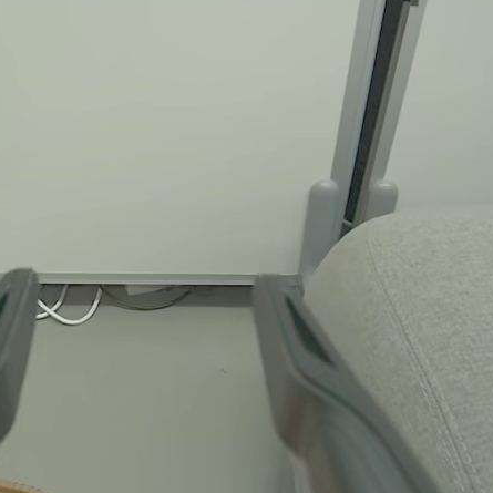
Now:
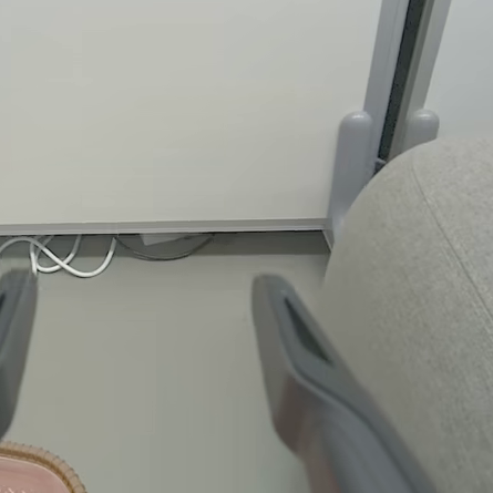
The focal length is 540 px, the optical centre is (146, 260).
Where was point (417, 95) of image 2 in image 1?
[378, 167]
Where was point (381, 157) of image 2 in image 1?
[348, 220]
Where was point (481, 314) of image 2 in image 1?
[416, 370]
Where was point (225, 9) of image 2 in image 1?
[208, 88]
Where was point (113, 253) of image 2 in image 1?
[99, 302]
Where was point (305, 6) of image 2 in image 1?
[278, 87]
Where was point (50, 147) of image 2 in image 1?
[44, 203]
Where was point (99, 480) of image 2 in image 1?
out of view
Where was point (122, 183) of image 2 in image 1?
[110, 237]
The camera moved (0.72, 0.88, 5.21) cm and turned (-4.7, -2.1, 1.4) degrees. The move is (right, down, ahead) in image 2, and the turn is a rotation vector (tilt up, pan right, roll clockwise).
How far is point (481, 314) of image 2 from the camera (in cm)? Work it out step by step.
Match in image 1: (416, 370)
Lens distortion: too large to triangulate
Depth ≈ 26.5 cm
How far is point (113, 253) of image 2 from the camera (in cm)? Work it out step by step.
Match in image 1: (99, 302)
Lens distortion: small
Corrected for the turn = (99, 302) rotated by (4.7, 2.1, -1.4) degrees = (120, 258)
Disparity in x = 120 − 113 = 7 px, too small to triangulate
Depth ≈ 86.2 cm
